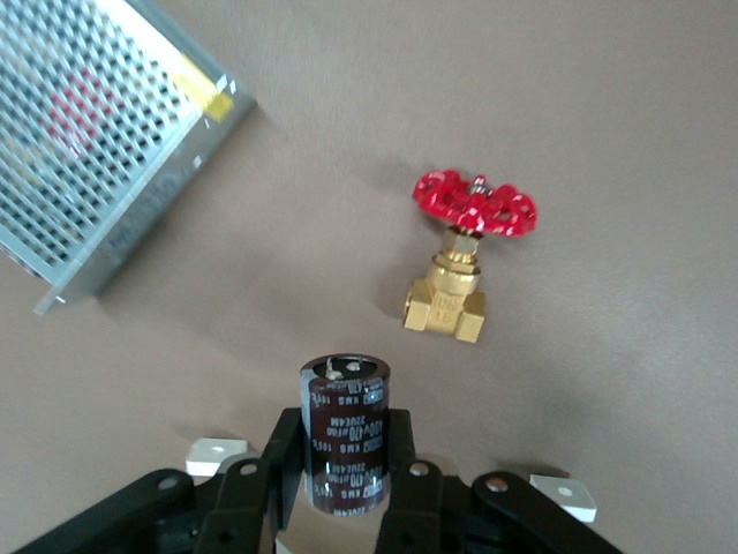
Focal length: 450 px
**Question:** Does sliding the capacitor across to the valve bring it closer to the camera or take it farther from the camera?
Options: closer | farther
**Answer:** farther

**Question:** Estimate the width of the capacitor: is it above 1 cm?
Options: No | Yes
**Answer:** Yes

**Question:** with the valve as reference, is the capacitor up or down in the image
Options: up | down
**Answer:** down

